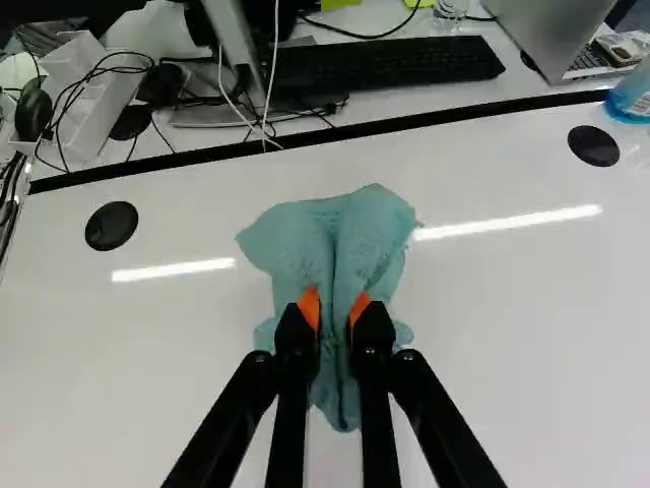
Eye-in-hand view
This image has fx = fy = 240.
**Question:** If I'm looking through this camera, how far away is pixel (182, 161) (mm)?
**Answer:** Pixel (182, 161) sits about 437 mm away.

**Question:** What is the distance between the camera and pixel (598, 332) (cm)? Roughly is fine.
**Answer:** That's 31 cm.

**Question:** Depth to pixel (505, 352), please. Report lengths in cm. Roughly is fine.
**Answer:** 31 cm or so.

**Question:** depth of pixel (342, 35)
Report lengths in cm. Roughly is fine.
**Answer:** Its depth is about 52 cm.

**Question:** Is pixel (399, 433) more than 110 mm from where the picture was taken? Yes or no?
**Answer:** Yes.

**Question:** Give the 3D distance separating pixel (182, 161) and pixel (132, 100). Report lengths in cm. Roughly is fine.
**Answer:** 19 cm

